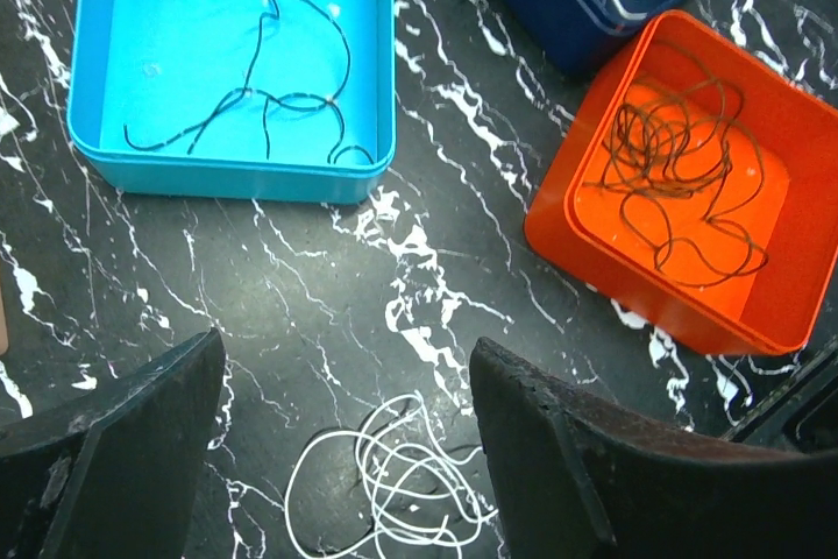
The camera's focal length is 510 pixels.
[request] which way does the orange tray near (x=810, y=210) need to move to get to the teal rounded-corner plastic tray near (x=162, y=55)? left or right?
[reply] left
[request] relative to the teal rounded-corner plastic tray near (x=162, y=55), is the orange tray near (x=810, y=210) down or up in the photo
[reply] down
[request] Looking at this image, if the gripper moves 4 inches forward, will the fingertips travel beyond the teal rounded-corner plastic tray near (x=162, y=55)?
[reply] no
[request] Would the fingertips overshoot the level of the orange tray near (x=810, y=210) were the gripper moved 12 inches forward along its axis?
[reply] yes
